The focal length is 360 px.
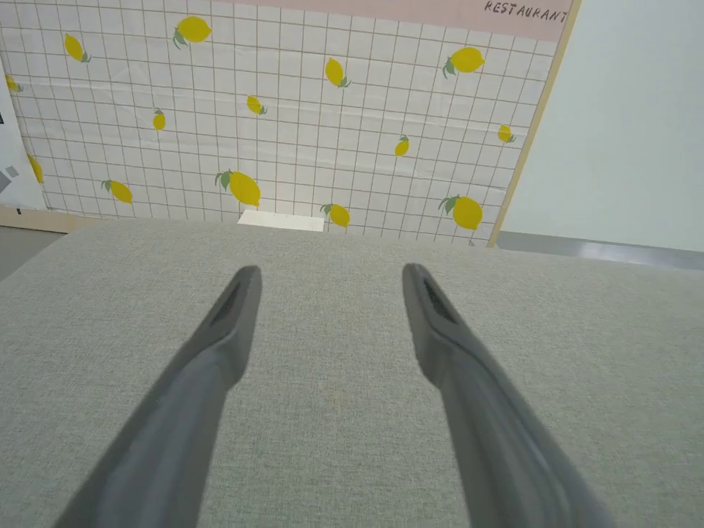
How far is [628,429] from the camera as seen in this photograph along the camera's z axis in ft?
0.812

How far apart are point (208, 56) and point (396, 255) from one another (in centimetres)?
66.3

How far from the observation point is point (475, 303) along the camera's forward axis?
347 mm

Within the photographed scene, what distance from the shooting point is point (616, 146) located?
1.065 metres

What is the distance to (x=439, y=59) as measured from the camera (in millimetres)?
770

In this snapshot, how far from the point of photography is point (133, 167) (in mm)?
865

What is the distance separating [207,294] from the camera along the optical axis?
12.14 inches

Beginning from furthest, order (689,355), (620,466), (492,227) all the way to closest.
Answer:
(492,227) > (689,355) > (620,466)

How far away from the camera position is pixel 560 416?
0.815ft

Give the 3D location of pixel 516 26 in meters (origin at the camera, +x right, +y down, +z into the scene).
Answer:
(0.338, -0.491, 0.742)

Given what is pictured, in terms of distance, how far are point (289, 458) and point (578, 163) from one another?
1196 millimetres

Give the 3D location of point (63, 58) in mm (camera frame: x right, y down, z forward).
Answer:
(-652, -467, 720)

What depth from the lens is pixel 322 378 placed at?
0.812 ft

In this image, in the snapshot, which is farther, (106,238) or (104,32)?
(104,32)

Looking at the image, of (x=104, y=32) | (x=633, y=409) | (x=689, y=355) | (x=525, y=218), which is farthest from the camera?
(x=525, y=218)

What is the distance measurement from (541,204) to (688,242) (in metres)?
0.542

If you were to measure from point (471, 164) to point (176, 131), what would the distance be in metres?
0.720

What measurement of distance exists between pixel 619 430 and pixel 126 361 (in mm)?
331

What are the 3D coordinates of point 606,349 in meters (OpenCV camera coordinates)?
(0.209, 0.070, 0.315)

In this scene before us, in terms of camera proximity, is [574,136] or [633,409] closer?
[633,409]

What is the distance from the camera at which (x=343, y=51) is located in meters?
0.752

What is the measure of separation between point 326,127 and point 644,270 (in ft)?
2.131

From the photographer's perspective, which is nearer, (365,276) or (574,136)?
(365,276)
